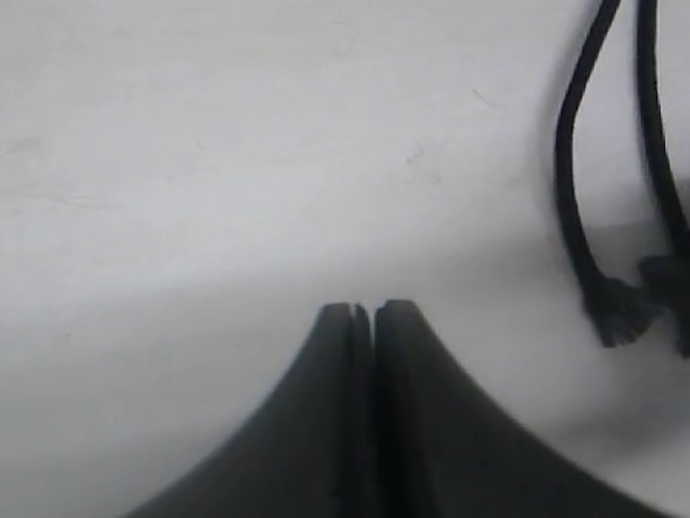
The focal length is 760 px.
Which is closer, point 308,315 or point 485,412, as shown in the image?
point 485,412

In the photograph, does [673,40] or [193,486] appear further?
[673,40]

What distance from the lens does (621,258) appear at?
0.954ft

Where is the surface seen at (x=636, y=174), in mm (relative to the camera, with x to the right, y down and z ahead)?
(114, -33, 292)

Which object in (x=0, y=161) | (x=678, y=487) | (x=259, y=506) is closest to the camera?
(x=259, y=506)

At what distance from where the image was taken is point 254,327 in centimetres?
26.9

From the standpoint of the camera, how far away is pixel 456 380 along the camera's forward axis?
92 mm

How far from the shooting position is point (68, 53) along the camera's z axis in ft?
0.857

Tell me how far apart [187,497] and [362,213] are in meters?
0.212

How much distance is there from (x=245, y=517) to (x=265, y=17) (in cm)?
23.6

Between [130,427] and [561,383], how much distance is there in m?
0.154

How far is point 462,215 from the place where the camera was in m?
0.281

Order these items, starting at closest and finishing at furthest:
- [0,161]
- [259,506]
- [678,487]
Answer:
[259,506] → [0,161] → [678,487]

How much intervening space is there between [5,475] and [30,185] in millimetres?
94

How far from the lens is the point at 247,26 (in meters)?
0.270

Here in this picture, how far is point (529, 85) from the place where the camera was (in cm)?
28.6

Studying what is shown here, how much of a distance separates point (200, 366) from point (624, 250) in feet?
0.537

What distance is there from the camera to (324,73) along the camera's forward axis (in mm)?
274

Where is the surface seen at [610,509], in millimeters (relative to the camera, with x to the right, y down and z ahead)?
(21, 20, 63)

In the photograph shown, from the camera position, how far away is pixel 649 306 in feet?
0.954

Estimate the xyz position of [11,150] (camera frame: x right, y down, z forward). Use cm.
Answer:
(-11.2, -3.7, 25.8)

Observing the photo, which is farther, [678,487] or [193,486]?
[678,487]

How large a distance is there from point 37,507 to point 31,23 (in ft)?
0.526
